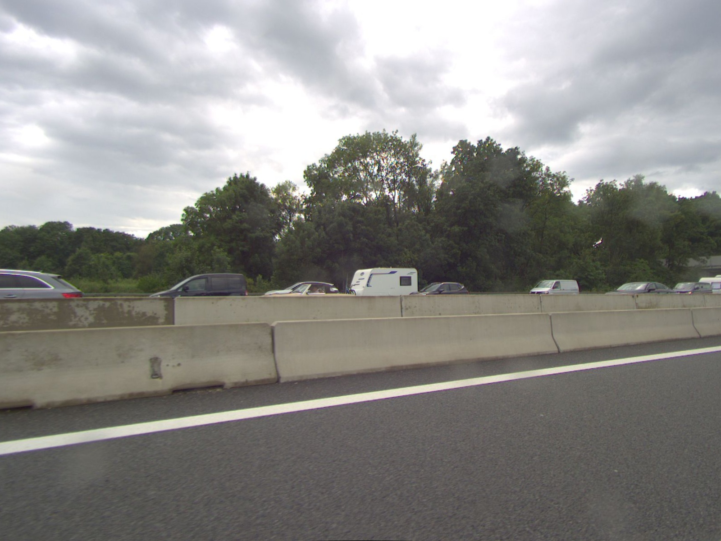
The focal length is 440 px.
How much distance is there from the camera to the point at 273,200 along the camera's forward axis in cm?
5663

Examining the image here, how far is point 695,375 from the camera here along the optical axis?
264 inches

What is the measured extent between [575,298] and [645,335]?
239 inches

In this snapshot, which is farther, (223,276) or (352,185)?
(352,185)

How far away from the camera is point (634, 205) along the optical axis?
78822 mm

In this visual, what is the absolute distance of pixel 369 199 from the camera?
5907 cm

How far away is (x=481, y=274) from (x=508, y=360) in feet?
157

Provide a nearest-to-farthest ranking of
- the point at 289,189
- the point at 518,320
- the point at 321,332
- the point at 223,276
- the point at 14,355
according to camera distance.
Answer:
the point at 14,355
the point at 321,332
the point at 518,320
the point at 223,276
the point at 289,189

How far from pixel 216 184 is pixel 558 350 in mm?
51142

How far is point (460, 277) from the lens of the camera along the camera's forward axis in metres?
53.9

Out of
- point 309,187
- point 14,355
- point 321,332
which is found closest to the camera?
point 14,355

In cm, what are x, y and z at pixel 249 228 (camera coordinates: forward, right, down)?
(5613, -1399, -505)

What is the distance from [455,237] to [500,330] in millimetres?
46423

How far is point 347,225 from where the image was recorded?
47.7 m

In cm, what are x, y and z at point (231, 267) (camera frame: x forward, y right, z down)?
(5021, -1451, -31)

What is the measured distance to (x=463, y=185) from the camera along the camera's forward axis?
178 ft

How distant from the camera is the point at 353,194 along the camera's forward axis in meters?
60.6

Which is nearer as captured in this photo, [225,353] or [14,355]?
[14,355]

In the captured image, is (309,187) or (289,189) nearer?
(309,187)

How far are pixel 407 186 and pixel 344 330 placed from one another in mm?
58537

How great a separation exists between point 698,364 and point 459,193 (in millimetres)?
47956

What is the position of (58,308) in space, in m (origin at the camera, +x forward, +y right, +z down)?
(8.65, -5.84, 0.71)

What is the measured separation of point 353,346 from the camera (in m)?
6.86
